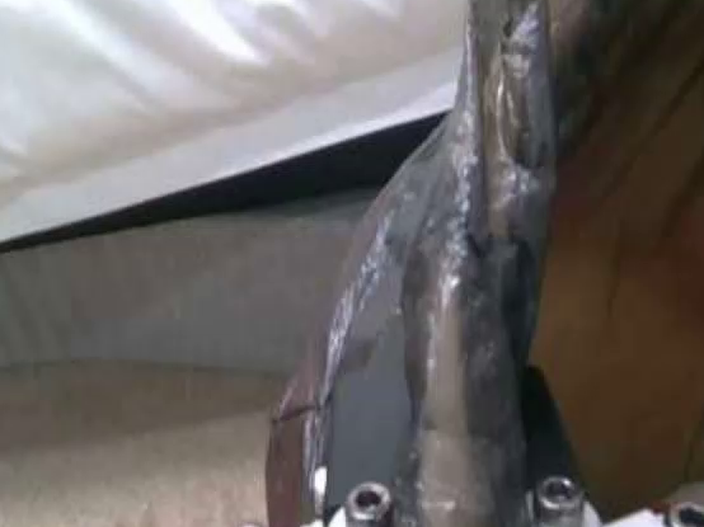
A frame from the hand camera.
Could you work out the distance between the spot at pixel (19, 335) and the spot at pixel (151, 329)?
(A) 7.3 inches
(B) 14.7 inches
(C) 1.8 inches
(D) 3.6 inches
(A) 7.3 inches
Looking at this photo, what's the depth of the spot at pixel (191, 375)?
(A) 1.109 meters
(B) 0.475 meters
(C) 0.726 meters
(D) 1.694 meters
(C) 0.726 meters
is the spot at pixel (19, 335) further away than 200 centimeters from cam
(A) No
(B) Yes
(A) No
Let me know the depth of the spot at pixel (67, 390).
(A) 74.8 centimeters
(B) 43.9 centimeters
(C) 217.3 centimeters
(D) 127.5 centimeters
(A) 74.8 centimeters
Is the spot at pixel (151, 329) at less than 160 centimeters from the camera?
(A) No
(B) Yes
(B) Yes
